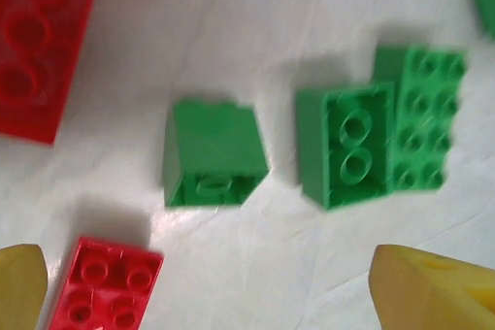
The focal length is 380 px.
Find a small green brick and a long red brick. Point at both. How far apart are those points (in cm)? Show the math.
Small green brick: pixel (213, 151), depth ≈ 13.2 cm
Long red brick: pixel (26, 43), depth ≈ 11.5 cm
Difference across the image ≈ 6.6 cm
Depth difference = 13.2 - 11.5 = 1.7 cm
Straight-line distance = sqrt(difference across the image^2 + depth difference^2) = sqrt(6.6^2 + 1.7^2) = 6.8 cm
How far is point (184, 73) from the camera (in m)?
0.151
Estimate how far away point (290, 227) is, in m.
0.178
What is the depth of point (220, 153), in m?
0.132
